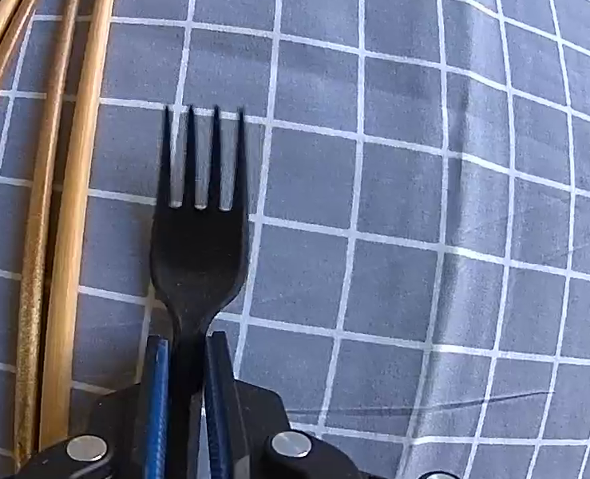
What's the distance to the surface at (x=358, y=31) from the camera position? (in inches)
The z-distance from the camera to the surface at (x=358, y=31) is 5.6 inches.
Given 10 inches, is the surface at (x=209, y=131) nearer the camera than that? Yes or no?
yes
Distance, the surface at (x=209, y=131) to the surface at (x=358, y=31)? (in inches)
Measured point to point, the surface at (x=209, y=131) and the surface at (x=358, y=31) are 2.2 inches apart.
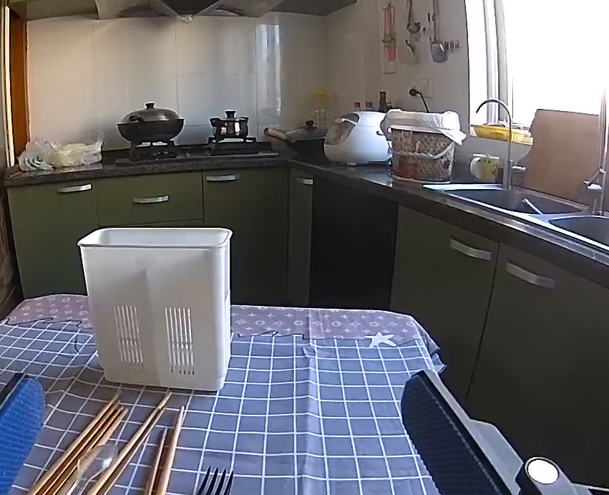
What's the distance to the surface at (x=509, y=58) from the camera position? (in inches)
The z-distance from the camera to the surface at (x=509, y=58) is 60.1 inches.
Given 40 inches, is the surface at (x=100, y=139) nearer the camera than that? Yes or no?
no
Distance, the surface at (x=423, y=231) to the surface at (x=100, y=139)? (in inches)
Measured point to point, the surface at (x=423, y=231) and the surface at (x=100, y=139) are 62.4 inches apart.
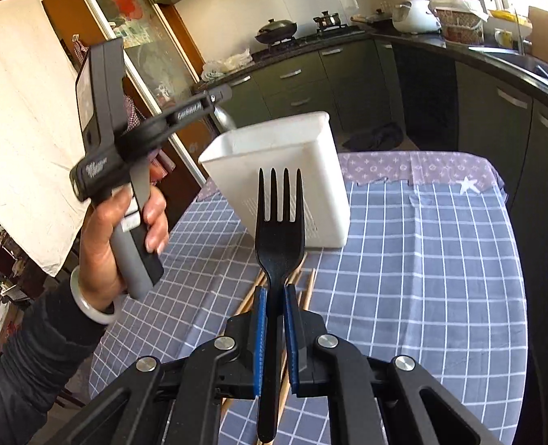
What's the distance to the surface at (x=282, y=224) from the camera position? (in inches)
The z-distance from the camera to the surface at (x=282, y=224) is 5.3 inches.
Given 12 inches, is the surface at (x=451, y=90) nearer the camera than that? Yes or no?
no
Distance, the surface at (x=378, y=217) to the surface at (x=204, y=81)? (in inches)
Measured point to point, the surface at (x=378, y=217) and the surface at (x=204, y=81) are 72.0 inches apart.
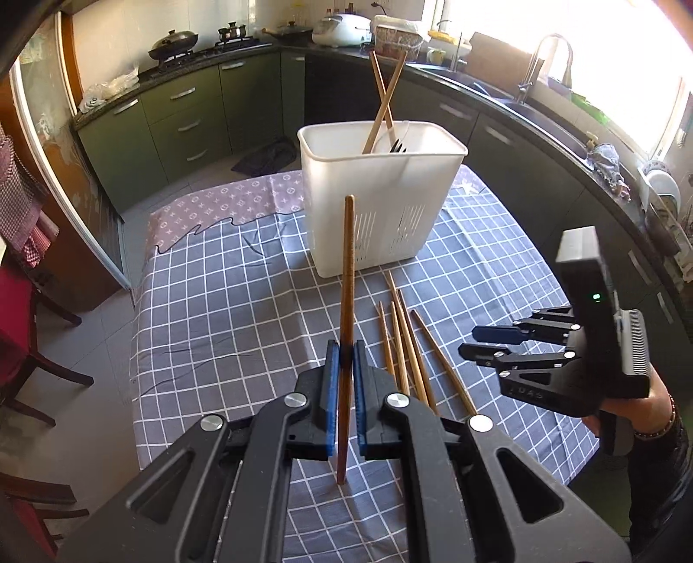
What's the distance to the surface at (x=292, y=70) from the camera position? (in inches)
The z-distance from the camera to the surface at (x=292, y=70) is 46.1 inches.
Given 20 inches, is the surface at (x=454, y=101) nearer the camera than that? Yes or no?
no
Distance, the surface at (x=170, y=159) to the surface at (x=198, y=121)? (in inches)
Measured point to point, the surface at (x=170, y=159) and the surface at (x=198, y=121) are 11.4 inches apart.
